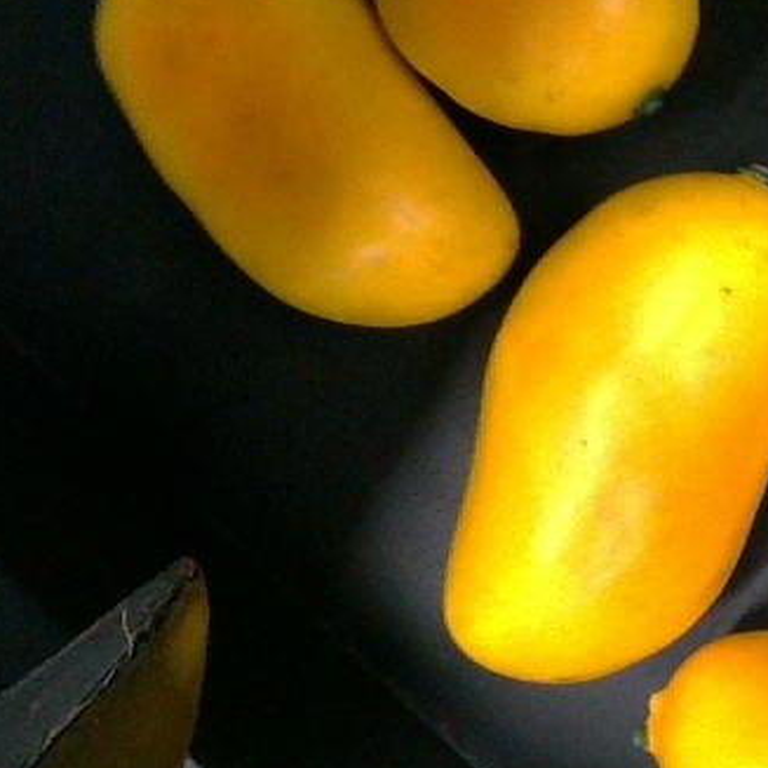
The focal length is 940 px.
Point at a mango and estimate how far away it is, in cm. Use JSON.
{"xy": [635, 423], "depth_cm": 17.8}
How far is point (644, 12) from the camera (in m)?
0.18
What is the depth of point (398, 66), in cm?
21.1
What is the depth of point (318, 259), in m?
0.20
